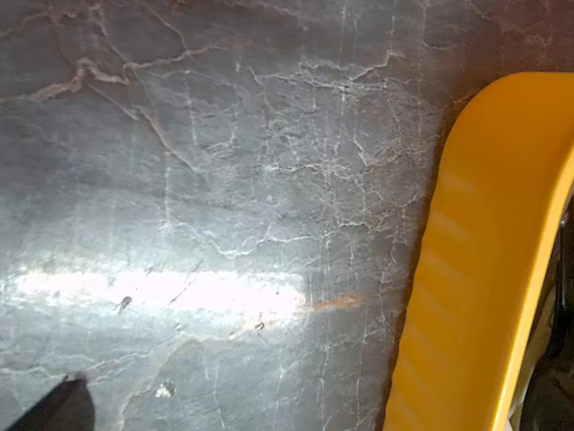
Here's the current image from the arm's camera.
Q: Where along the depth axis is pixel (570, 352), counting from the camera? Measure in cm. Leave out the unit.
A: 23.2
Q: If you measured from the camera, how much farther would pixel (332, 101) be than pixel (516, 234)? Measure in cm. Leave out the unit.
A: 2.2
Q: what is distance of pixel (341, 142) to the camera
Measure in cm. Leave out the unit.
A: 17.4
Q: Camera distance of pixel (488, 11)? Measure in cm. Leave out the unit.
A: 18.0
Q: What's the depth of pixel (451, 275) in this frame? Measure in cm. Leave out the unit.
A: 17.7
